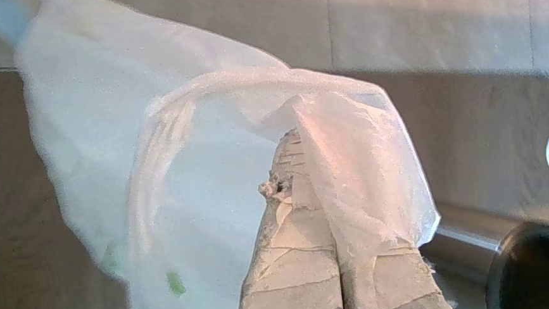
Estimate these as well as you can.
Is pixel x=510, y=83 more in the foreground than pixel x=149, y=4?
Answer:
No.
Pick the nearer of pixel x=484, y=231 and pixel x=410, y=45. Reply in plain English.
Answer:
Checking pixel x=484, y=231 against pixel x=410, y=45, the one with less depth is pixel x=484, y=231.
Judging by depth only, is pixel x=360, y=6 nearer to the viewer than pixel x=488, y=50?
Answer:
Yes.
